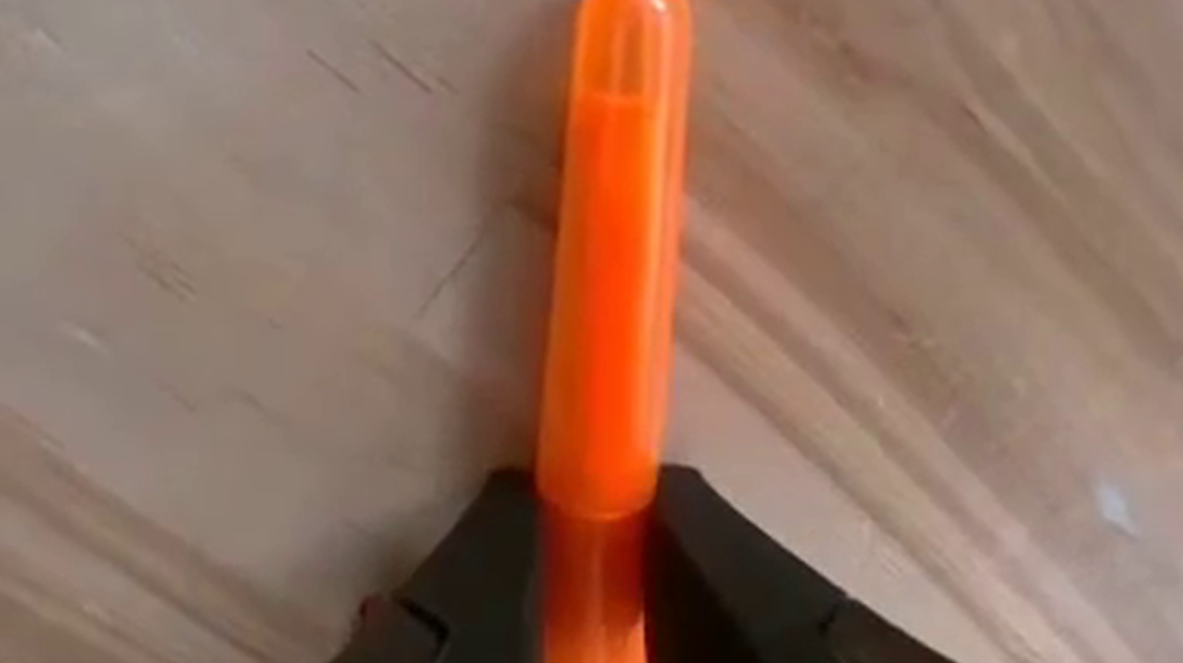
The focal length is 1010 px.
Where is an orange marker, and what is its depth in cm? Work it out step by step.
Position in the image: (608, 218)
Endpoints: (541, 375), (671, 383)
Apparent size = sqrt((671 - 541)^2 + (383 - 375)^2) = 130 px
Physical size: about 1.2 cm
Distance from the camera = focal length * physical size / apparent size = 1010 * 1.2 / 130 = 9.3 cm
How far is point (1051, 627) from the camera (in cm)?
10.8
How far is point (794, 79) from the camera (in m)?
0.086
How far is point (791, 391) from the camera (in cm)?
9.7
